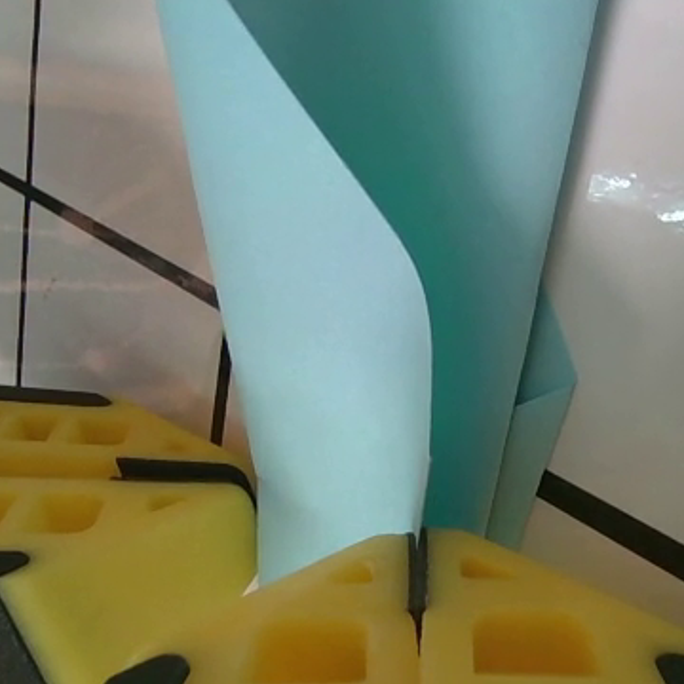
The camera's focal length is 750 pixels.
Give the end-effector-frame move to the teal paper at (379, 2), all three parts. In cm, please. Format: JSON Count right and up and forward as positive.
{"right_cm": -0.5, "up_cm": 6.5, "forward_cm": 2.4}
